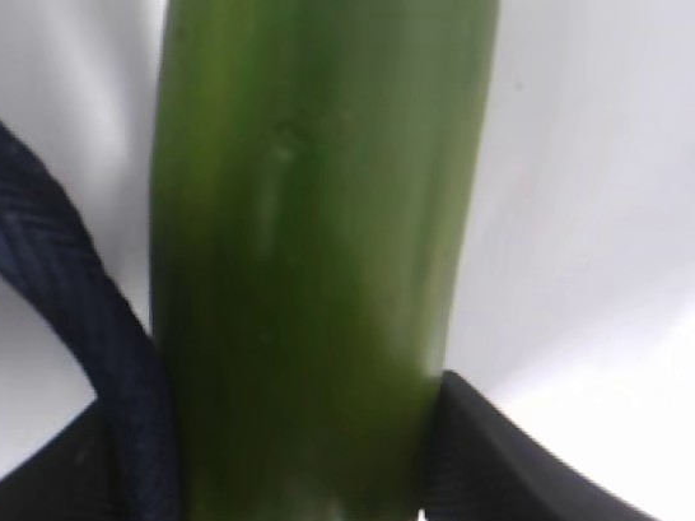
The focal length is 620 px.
Operator: Starting from the current fingertip position, how should the arm move in the gripper frame to reach the cucumber? Report lengths in cm. Answer in JSON. Use signs: + is right and down and forward.
Robot: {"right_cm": 0, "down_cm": -6, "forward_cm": -1}
